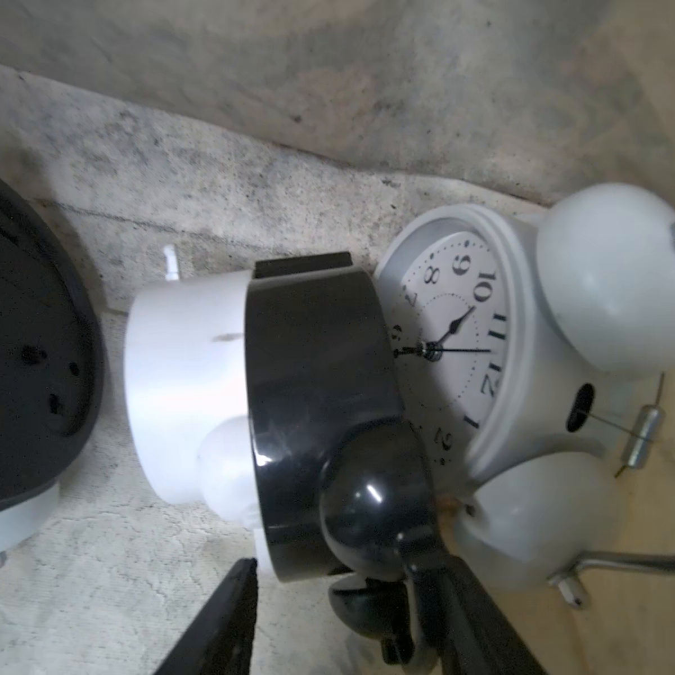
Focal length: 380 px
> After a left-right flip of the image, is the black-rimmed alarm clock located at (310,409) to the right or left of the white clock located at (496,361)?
right
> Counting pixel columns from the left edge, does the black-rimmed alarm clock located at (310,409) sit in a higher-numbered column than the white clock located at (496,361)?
no
